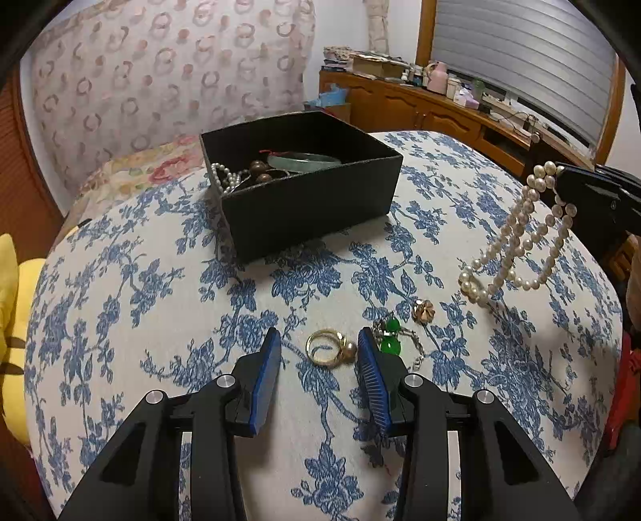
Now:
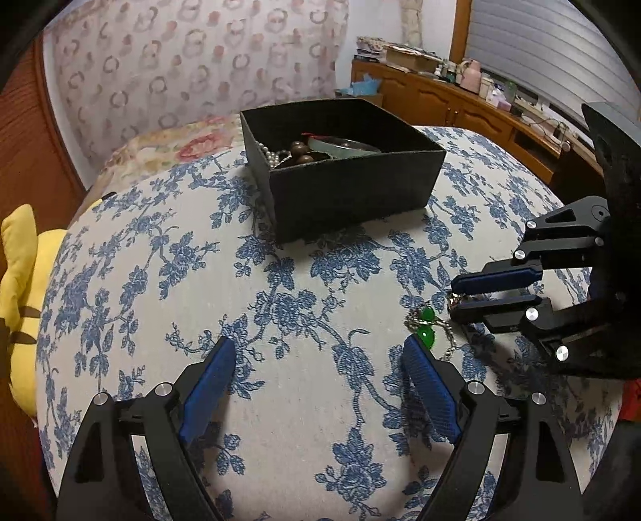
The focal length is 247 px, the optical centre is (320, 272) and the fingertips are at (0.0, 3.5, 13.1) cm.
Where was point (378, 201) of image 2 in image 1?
[338, 214]
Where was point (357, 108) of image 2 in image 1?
[316, 122]
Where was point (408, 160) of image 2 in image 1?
[364, 170]
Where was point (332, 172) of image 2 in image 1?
[288, 190]
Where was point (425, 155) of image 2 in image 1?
[380, 163]
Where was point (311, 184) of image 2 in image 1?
[267, 204]
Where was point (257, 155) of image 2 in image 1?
[213, 180]
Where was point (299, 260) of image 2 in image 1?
[260, 280]
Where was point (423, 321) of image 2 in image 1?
[388, 332]
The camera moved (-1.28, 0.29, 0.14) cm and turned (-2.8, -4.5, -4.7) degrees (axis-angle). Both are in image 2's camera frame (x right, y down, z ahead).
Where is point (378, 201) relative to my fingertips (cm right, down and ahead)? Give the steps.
Same point in image 1: (338, 214)
Lens distortion: too large to triangulate
Estimated depth ≈ 16.3 cm
Right of the camera ≈ 4.0 cm
Down from the camera ≈ -4.9 cm
Offset = (right, down, depth) − fingertips = (4.0, -4.9, 16.3) − (0.0, 3.5, 13.1) = (4.0, -8.4, 3.2) cm
Is that point where the fingertips would close? no
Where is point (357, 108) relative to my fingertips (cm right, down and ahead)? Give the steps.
Same point in image 1: (316, 122)
Lens distortion: too large to triangulate
Estimated depth ≈ 21.2 cm
Right of the camera ≈ 3.9 cm
Down from the camera ≈ -16.9 cm
Offset = (right, down, depth) − fingertips = (3.9, -16.9, 21.2) − (0.0, 3.5, 13.1) = (3.9, -20.4, 8.1) cm
Is that point where the fingertips would close? no
